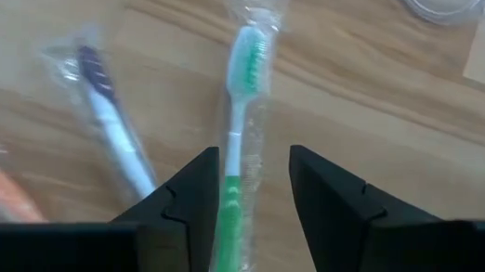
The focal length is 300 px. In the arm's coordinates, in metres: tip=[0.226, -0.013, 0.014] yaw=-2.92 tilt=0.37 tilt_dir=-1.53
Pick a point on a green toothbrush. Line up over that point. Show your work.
Green toothbrush: pixel (239, 138)
Spot straight below the gripper: (250, 145)
Offset right in the picture ≈ -0.005 m
Offset up in the picture ≈ 0.004 m
Picture right, in the arm's axes = (cos(yaw), sin(yaw)) = (cos(-2.92), sin(-2.92)) = (-0.976, -0.220)
Picture up, in the arm's axes = (-sin(yaw), cos(yaw)) = (0.220, -0.976)
Move = offset right · picture right + offset up · picture up = -0.005 · (-0.976, -0.220) + 0.004 · (0.220, -0.976) = (0.006, -0.003) m
Goal = tip + move = (0.226, -0.013) + (0.006, -0.003) = (0.232, -0.016) m
Length of the move = √(0.006² + (-0.003)²) = 0.007 m
Lined up already (within 0.02 m)? 0.007 < 0.02, so yes
